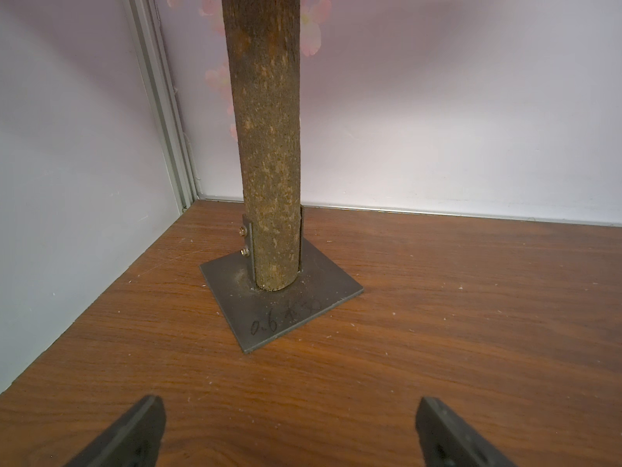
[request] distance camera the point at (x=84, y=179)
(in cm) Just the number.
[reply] 29.0
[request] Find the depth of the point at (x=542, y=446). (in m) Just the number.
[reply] 0.176
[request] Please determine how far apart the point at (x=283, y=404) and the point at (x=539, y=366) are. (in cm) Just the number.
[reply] 20.9
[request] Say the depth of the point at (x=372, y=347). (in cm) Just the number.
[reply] 22.9
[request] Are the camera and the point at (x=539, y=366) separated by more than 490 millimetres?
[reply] no
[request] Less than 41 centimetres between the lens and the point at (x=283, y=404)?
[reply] yes
